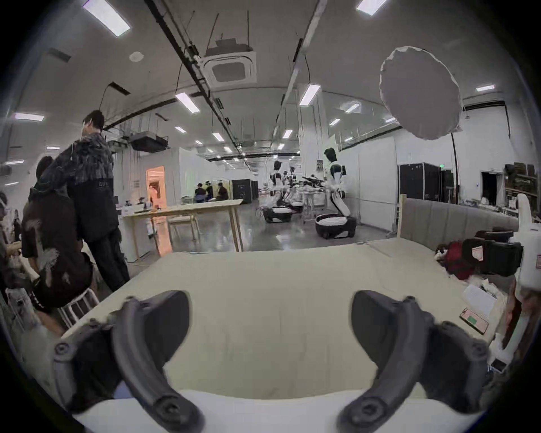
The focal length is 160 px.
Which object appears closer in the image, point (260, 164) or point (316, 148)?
point (316, 148)

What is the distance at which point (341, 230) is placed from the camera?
2488mm

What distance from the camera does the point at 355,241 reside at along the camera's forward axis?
2337 millimetres

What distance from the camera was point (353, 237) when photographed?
250.7cm

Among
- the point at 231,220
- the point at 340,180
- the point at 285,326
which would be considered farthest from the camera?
the point at 340,180

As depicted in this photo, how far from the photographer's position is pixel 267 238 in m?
2.910

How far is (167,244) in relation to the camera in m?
2.732

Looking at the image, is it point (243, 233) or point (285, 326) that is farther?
point (243, 233)

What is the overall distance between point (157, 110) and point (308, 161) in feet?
23.783

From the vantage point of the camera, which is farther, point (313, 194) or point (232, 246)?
point (313, 194)

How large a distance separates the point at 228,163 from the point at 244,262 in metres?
7.856

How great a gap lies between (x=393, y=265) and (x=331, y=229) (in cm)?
181.1

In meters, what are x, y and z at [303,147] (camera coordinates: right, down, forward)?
(1.247, -2.673, 5.708)

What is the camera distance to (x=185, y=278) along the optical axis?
2.522ft

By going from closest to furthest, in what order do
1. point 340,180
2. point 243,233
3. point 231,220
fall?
point 231,220
point 340,180
point 243,233

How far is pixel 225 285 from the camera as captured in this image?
2.362 feet

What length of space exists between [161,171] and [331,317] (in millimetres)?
7990

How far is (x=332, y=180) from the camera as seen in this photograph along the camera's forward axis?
8.181 ft

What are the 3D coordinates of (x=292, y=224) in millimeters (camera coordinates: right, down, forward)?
(518, 172, 3838)

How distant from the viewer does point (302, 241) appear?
8.610 feet

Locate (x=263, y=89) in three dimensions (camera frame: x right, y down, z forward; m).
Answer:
(-0.302, -5.128, 5.088)

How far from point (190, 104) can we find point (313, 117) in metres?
4.491

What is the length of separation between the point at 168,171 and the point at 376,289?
25.281ft
